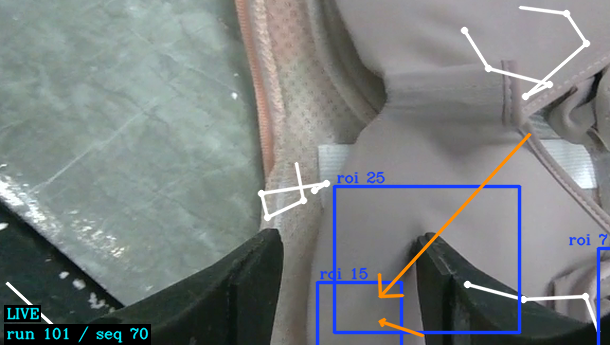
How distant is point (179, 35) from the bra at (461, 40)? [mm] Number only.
99

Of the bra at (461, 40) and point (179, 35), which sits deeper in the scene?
point (179, 35)

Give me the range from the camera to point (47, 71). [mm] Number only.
168

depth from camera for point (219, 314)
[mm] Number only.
89

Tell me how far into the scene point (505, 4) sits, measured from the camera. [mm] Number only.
149

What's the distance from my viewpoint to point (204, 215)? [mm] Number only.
177

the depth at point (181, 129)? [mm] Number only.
174

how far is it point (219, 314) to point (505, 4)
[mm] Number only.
133

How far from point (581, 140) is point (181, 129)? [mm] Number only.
156

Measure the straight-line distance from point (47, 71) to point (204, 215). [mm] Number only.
71

